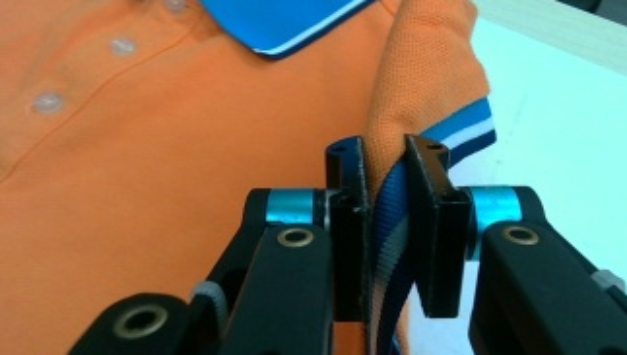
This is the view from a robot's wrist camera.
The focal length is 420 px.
**So how far away from us is pixel (x=624, y=94) in this picture (mm)?**
approximately 237 mm

**If you measured straight from pixel (x=375, y=266) to pixel (x=429, y=57) with a ruler, what would you get (mm)?**
approximately 74 mm

**Straight-line distance, pixel (x=624, y=94) to pixel (x=565, y=243) (mm)?**
approximately 225 mm

**Quick check: how far is pixel (x=610, y=66) from pixel (x=373, y=266) (mm)?**
approximately 269 mm

**Estimate depth: pixel (x=565, y=243). I need it in mm.**
approximately 72 mm

**What distance is pixel (x=373, y=266) from the camera at (mm)?**
approximately 102 mm

**Could you check if pixel (x=375, y=266) is closer to the camera than 70 mm? (yes/no)**
no

**How far from the camera would you say pixel (x=556, y=282) is (mm)?**
approximately 59 mm

